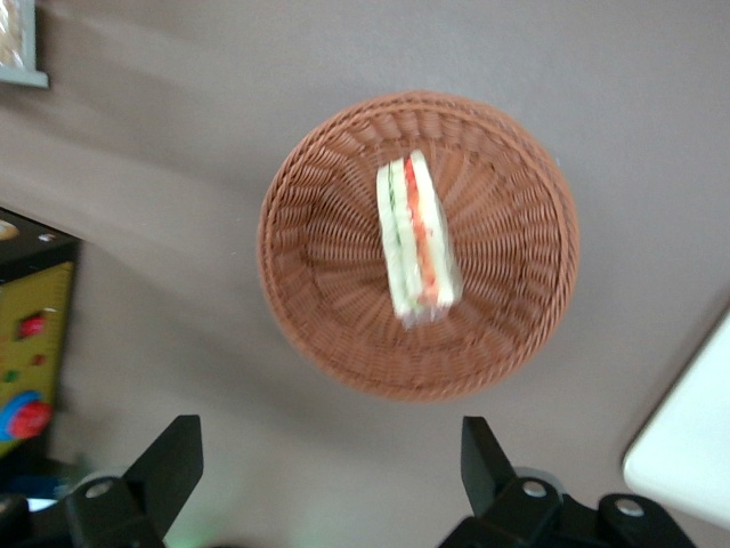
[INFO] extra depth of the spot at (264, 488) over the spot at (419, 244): 228 mm
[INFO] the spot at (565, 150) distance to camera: 414 mm
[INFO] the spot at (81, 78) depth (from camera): 441 mm
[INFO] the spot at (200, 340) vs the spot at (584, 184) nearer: the spot at (584, 184)
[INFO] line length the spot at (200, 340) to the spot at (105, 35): 327 mm
